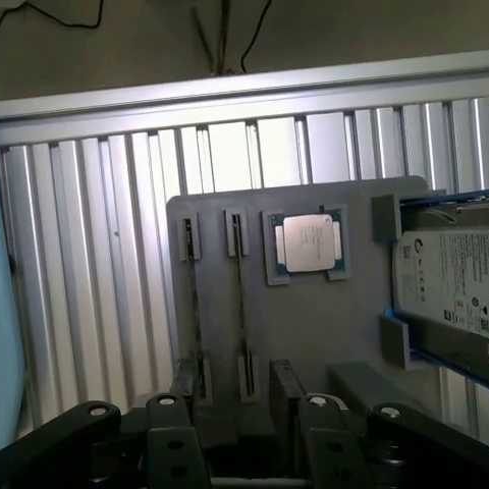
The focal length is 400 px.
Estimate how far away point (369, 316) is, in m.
0.32
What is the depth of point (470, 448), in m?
0.08
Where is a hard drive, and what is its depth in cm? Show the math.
Location: (462, 250)
Edge pixels: (460, 196), (460, 371)
Span in pixels = 371 - 196 = 175 px
True span ≈ 10.5 cm
Depth = focal length · true span / span in pixels = 400 · 10.5 / 175 = 24.0 cm
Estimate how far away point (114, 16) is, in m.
1.16
